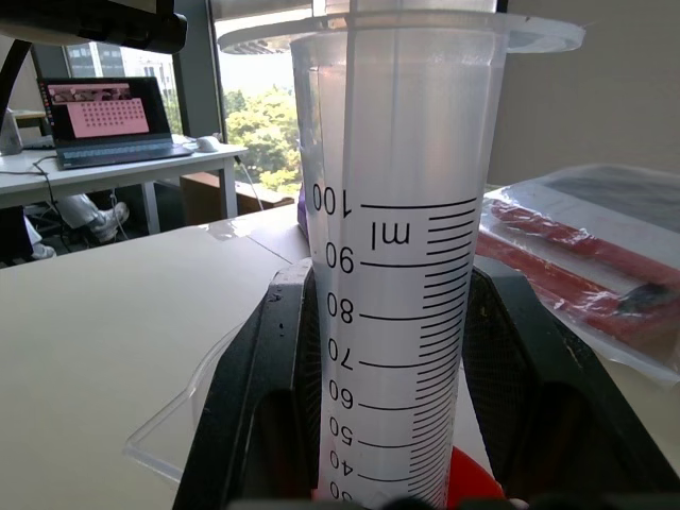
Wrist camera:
Compare the depth of pixel (337, 463) and pixel (288, 362). Which is farther? Answer in JSON. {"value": "pixel (337, 463)"}
If I'm looking through this camera, how far away is the syringe at (400, 266) (m)? Answer in JSON. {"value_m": 0.070}
Identify whichever of pixel (558, 202) and pixel (537, 342) lies farther from the camera. Answer in JSON. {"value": "pixel (558, 202)"}
Give an estimate of the distance between the syringe at (400, 266) and pixel (337, 463). Report lengths in m. Answer in JSON. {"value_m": 0.052}
Say the depth of pixel (341, 244). Report lengths in m. Answer in JSON. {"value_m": 0.073}
the depth at pixel (465, 238) (m)? Answer in JSON. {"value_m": 0.073}
